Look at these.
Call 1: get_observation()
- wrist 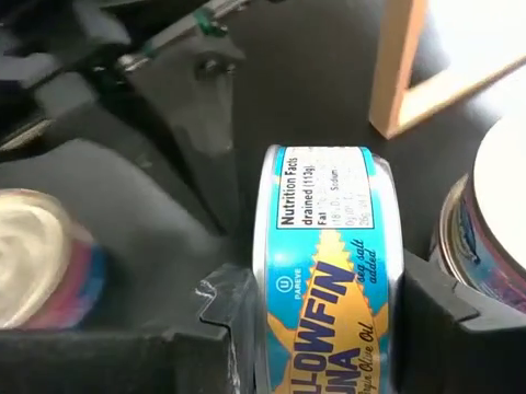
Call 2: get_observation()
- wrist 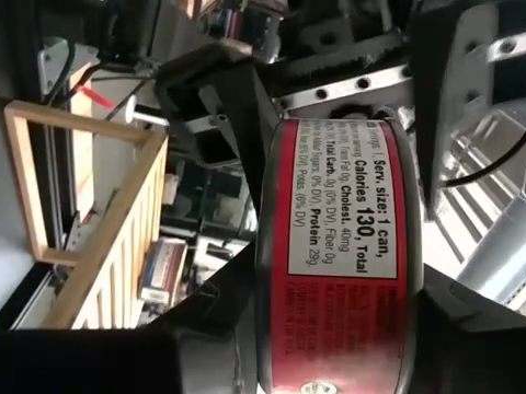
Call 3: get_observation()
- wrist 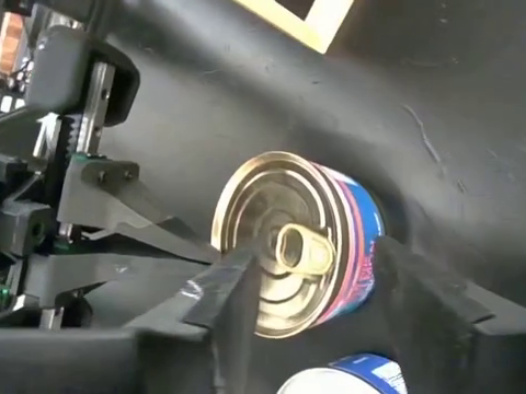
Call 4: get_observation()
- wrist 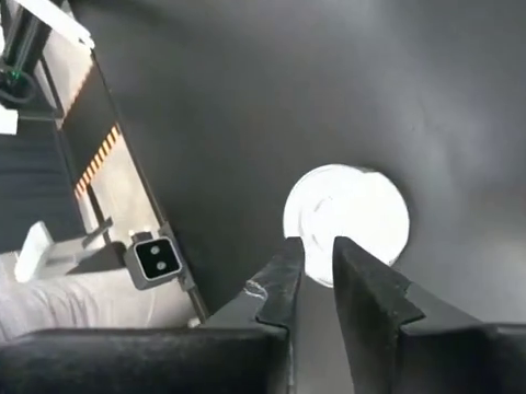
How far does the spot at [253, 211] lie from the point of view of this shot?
around 34.5 cm

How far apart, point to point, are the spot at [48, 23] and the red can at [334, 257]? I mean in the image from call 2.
around 44.4 cm

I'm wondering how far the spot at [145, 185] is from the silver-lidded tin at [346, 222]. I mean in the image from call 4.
around 29.2 cm

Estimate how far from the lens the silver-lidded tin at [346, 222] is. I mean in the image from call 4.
around 24.9 cm

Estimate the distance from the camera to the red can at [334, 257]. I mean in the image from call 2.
around 7.3 cm

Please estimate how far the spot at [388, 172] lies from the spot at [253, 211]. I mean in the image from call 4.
around 13.8 cm

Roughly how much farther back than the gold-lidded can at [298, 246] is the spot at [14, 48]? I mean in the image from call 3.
around 119.9 cm

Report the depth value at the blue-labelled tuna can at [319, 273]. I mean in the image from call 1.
around 7.5 cm

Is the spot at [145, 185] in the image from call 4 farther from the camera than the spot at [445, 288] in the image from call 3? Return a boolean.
true

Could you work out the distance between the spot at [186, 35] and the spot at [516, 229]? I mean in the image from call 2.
around 187.3 cm

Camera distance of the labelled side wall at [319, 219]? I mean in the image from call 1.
around 7.9 cm

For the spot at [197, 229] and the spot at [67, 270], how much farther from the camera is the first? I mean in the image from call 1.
around 4.1 cm

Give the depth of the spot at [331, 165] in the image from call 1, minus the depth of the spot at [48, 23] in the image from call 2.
-30.1 cm

